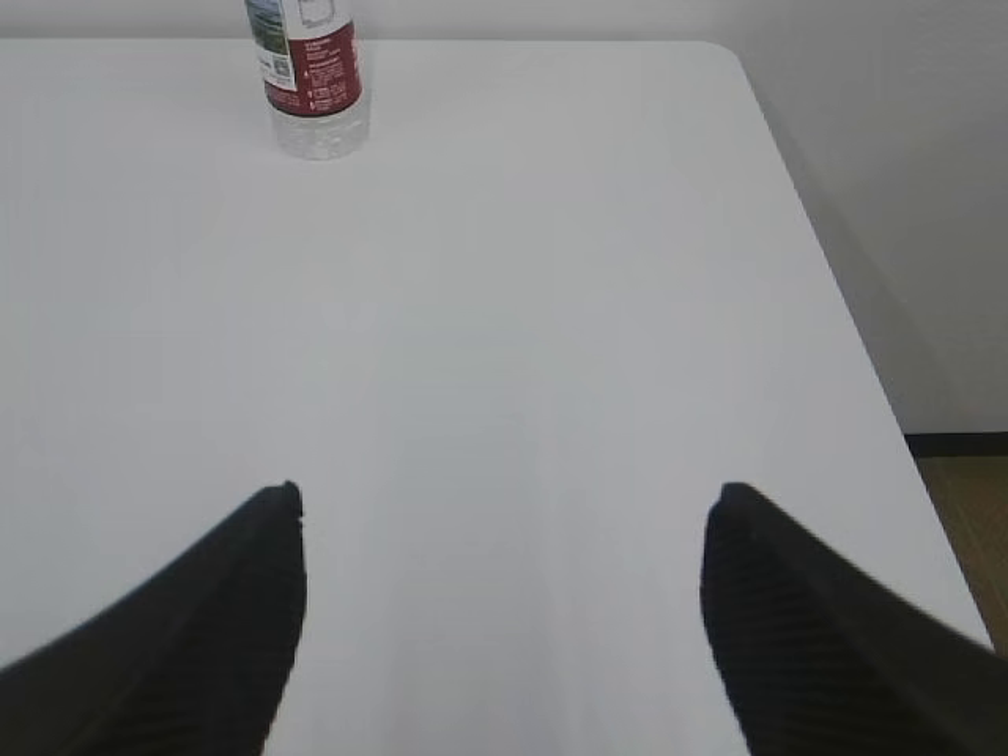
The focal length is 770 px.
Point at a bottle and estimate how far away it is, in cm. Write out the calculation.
Location: (306, 46)
Edges: (265, 83), (358, 66)
Size in pixels = sqrt((358 - 265)^2 + (83 - 66)^2) = 95 px
Actual size ≈ 5.6 cm
Distance from the camera = focal length * actual size / size in pixels = 770 * 5.6 / 95 = 45.4 cm
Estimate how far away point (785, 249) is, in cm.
46.9
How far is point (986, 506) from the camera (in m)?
1.182
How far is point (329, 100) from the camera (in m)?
0.472
